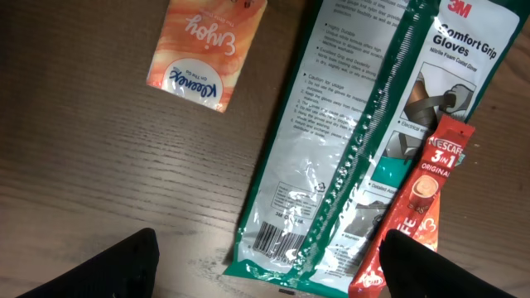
For alignment with the teal packet at x=352, y=128, the direction of travel is right.
The gripper's remaining advance to be level with the teal packet at x=352, y=128 is 10.3 cm.
